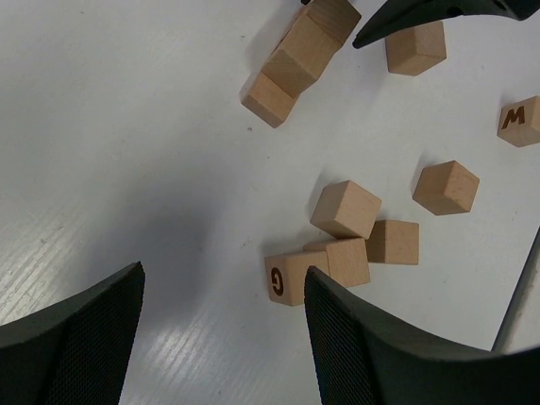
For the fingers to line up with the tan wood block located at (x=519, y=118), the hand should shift 10 in to the right.
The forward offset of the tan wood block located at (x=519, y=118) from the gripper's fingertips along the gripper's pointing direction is 8 in.
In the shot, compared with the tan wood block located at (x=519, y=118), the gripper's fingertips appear lower.
